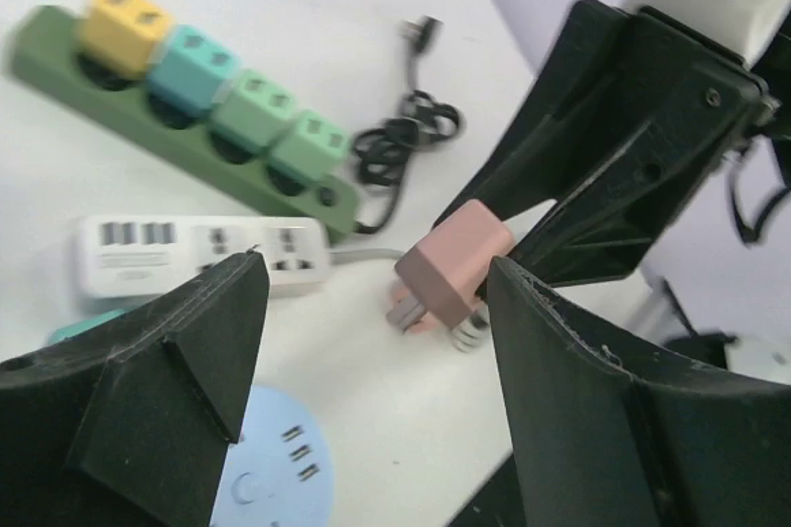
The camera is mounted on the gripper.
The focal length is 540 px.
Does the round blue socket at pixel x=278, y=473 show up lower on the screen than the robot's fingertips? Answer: Yes.
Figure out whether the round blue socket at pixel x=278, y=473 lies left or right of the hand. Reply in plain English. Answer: The lateral correction needed for the round blue socket at pixel x=278, y=473 is to the left.
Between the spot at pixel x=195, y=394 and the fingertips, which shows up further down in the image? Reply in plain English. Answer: In the image, the spot at pixel x=195, y=394 appears further down.
